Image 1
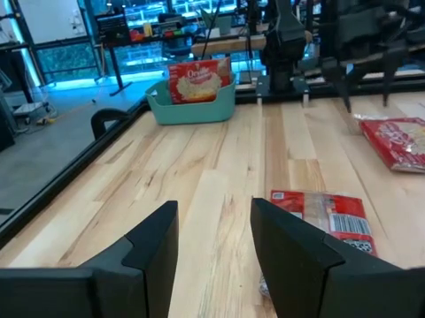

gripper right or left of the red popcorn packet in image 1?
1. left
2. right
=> 1. left
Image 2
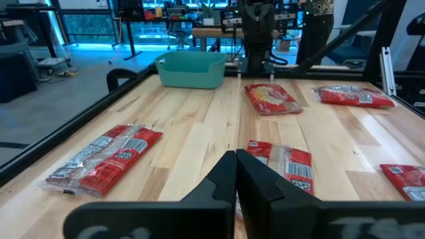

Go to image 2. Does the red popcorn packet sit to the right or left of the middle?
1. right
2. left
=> 1. right
